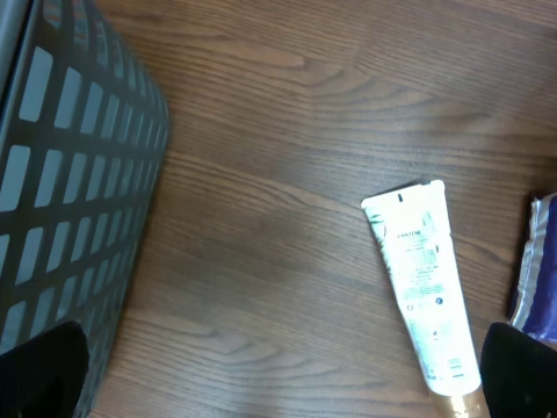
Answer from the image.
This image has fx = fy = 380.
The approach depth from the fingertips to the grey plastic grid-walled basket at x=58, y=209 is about 9.2 cm.
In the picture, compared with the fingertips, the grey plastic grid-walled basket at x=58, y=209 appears higher.
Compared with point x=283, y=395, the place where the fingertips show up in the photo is higher.
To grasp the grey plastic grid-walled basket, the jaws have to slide left.
